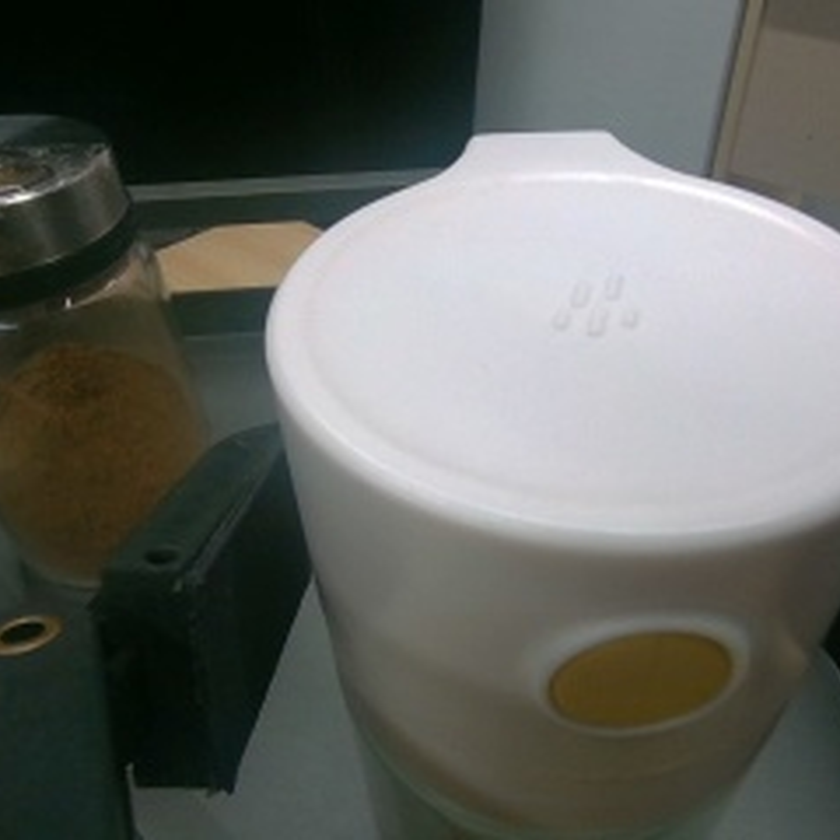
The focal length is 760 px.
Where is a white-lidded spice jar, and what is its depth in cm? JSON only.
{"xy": [603, 474], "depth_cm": 4.6}
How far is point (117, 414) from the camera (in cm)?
17.7
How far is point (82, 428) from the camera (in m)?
0.173
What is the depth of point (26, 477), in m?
0.176
